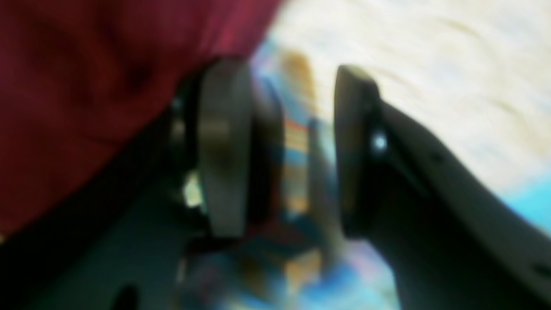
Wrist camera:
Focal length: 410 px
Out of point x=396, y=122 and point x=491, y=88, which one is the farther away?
point x=491, y=88

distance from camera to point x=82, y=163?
approx. 4.9 in

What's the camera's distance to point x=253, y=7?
approx. 5.0 in

